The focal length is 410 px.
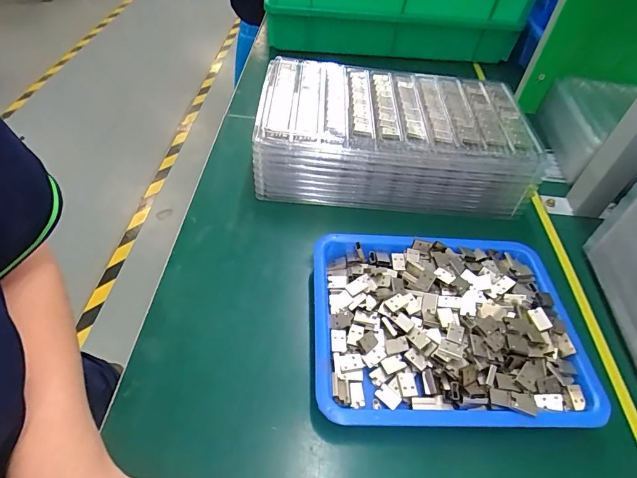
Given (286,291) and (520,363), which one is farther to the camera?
(286,291)

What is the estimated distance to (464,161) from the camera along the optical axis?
0.413 metres

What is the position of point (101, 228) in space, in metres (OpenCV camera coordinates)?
(-0.743, -0.037, 1.399)

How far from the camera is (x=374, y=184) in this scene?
0.435 m

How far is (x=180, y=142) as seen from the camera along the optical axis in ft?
5.920

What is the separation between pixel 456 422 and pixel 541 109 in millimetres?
501

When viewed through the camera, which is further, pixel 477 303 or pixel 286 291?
pixel 286 291

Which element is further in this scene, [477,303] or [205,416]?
[477,303]

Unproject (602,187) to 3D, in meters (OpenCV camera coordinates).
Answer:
(0.311, -0.056, 0.448)

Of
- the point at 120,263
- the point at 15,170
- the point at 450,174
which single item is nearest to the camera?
the point at 15,170

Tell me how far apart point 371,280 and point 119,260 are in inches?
46.44

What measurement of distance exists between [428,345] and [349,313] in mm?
67

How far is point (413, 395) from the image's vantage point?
0.305m

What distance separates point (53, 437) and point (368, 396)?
0.206 meters

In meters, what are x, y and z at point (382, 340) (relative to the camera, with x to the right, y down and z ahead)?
(0.052, 0.082, 0.333)

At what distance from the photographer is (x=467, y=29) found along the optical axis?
655 mm

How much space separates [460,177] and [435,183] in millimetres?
26

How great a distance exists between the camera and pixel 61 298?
32.6 cm

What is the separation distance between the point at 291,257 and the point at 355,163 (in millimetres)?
114

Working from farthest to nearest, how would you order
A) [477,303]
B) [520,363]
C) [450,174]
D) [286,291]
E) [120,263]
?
[120,263], [450,174], [286,291], [477,303], [520,363]

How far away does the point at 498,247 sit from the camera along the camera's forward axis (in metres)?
0.396

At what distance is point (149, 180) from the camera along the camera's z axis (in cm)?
162.8

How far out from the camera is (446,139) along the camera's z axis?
417 mm
